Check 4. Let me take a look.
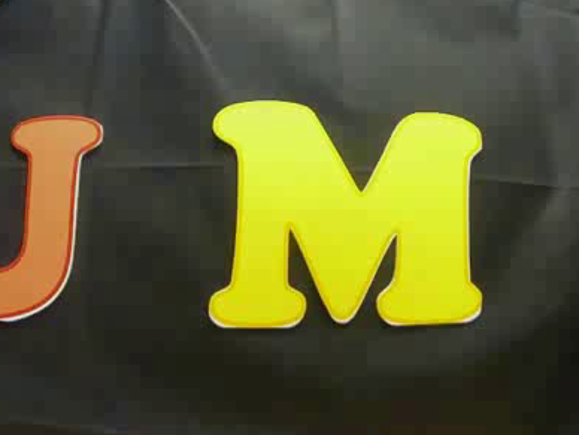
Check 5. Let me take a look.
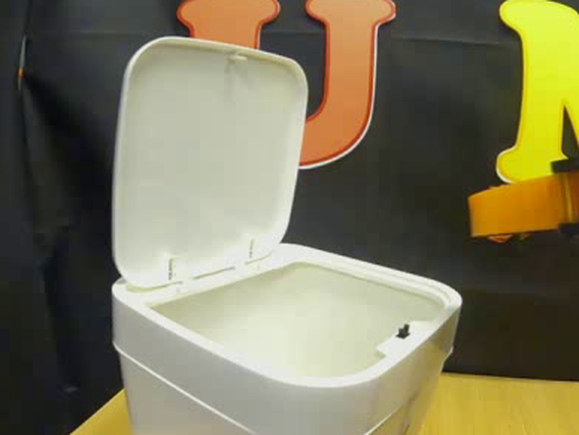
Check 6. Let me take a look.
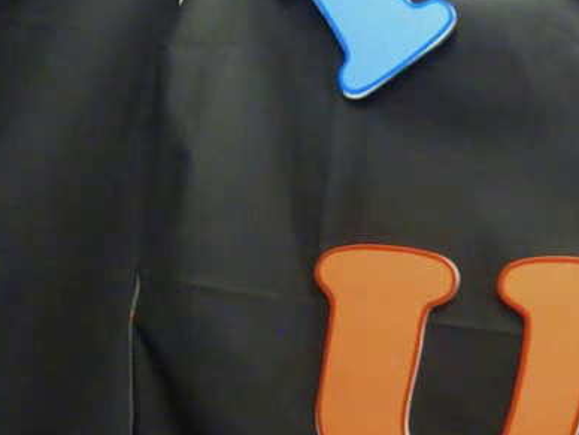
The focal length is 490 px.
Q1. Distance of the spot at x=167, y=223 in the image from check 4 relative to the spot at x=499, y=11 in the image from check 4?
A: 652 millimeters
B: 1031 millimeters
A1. A

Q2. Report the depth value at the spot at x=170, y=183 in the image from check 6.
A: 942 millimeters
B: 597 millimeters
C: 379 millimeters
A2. B

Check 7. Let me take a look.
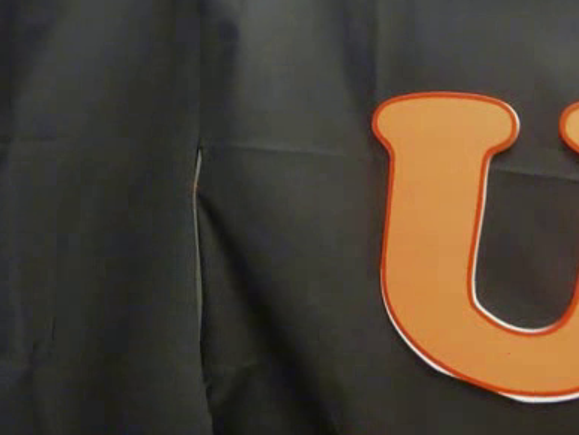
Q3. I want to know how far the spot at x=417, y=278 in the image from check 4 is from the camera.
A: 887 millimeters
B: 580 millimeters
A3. B

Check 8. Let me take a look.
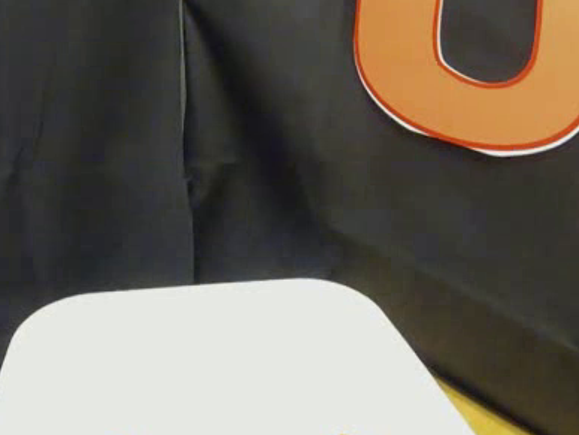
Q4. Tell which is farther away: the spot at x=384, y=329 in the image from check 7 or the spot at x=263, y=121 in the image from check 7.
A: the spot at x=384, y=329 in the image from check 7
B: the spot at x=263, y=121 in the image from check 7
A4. B

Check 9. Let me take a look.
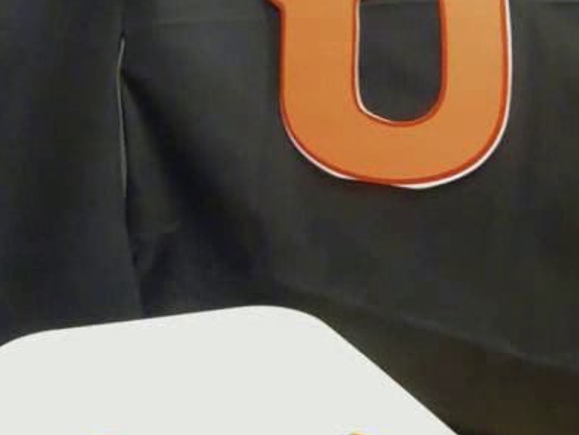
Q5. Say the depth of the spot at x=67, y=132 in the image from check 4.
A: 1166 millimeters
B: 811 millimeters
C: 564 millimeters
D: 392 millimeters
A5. C

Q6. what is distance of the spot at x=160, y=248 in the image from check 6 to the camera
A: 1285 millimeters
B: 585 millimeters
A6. B

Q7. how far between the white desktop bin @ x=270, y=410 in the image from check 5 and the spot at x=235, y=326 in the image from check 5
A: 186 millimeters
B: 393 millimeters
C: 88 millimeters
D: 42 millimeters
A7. A

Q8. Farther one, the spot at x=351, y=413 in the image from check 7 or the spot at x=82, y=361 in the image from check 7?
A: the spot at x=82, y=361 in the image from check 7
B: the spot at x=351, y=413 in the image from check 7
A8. A

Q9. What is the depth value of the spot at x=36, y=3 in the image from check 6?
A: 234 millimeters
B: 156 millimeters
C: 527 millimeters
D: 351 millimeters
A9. C

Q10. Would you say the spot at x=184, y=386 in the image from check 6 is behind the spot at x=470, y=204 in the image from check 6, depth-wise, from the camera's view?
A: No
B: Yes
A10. B

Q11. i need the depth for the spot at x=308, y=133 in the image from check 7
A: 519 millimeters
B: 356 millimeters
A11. A

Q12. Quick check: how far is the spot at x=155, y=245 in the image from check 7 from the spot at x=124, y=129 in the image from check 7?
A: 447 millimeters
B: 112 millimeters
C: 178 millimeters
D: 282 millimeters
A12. C

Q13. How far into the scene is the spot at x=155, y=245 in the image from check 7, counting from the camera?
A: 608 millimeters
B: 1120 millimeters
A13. A

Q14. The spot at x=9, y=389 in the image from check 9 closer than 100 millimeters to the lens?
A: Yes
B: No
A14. B

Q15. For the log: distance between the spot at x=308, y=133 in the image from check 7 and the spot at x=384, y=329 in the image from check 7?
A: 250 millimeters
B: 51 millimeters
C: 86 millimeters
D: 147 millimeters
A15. A

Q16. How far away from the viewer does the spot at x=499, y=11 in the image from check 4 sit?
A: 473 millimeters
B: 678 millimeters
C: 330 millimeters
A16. B

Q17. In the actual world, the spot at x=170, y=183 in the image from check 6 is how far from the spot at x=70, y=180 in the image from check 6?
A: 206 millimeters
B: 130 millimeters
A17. B

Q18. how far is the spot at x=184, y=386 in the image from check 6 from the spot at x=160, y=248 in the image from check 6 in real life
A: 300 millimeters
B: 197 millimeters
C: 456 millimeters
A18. B

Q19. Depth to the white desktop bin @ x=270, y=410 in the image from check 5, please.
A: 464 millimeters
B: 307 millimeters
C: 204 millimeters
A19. C

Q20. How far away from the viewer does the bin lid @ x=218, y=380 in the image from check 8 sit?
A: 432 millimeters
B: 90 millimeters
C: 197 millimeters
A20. C

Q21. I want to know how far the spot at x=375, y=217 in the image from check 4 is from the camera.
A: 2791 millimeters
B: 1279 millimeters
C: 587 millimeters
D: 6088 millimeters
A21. C

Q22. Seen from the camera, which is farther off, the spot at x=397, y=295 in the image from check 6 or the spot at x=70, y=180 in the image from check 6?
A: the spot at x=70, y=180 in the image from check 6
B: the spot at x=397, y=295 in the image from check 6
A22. A

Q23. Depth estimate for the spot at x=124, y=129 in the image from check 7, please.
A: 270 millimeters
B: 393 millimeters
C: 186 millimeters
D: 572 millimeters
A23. D

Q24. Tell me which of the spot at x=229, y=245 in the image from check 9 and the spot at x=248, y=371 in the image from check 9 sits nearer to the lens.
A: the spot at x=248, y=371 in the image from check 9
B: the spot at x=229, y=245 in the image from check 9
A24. A

